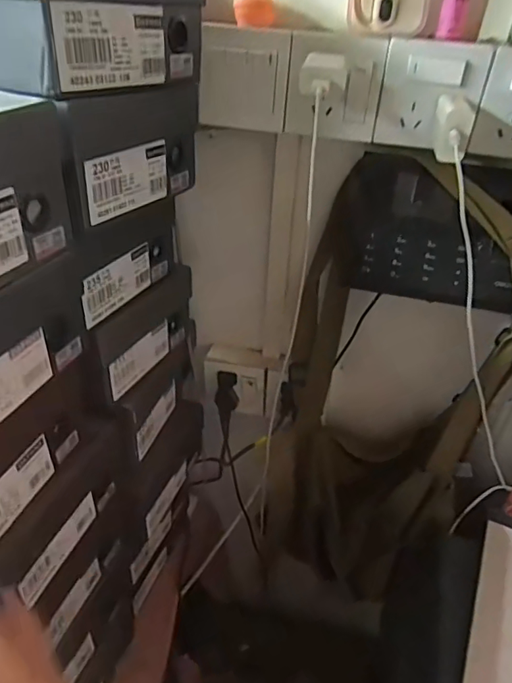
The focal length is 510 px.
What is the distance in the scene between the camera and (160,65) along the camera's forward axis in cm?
38.4

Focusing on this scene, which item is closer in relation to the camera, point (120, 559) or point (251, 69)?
point (251, 69)

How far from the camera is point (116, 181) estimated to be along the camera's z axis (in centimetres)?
39.4

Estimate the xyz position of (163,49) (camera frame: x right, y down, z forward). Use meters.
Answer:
(-0.070, -0.219, 0.381)

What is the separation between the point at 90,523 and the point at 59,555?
0.045 metres

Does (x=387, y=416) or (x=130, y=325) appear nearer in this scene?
(x=130, y=325)

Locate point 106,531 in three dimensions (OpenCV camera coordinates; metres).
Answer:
(-0.156, 0.199, 0.529)

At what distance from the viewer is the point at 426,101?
445mm

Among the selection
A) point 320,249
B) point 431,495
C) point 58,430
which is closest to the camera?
point 58,430

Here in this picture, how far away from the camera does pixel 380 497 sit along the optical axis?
0.693 m

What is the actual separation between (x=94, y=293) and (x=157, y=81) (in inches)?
6.97

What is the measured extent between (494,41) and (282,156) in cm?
20.8

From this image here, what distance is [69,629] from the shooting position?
513mm

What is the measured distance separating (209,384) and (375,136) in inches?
14.87

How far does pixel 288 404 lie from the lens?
2.110 ft

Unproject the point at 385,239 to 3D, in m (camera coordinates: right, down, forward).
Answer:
(0.123, -0.097, 0.480)

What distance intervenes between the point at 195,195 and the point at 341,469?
1.331 ft

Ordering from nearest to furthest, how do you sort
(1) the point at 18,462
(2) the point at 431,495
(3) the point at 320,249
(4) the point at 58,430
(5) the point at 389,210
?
(1) the point at 18,462 → (4) the point at 58,430 → (5) the point at 389,210 → (3) the point at 320,249 → (2) the point at 431,495

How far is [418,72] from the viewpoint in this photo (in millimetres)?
430

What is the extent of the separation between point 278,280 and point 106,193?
0.895ft

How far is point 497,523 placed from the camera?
2.086 ft

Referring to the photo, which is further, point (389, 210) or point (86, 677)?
point (86, 677)

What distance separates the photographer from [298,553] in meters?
0.861
